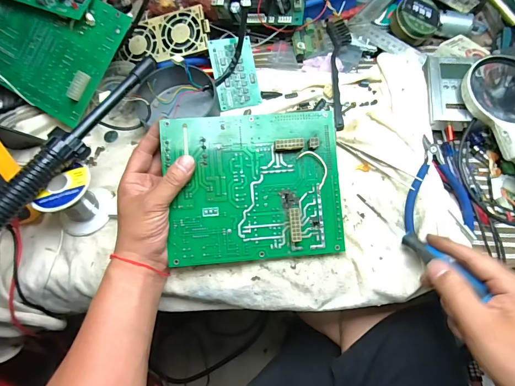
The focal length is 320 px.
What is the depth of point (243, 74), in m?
0.45
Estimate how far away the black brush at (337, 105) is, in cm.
45.4
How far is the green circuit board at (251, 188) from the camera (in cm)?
34.7
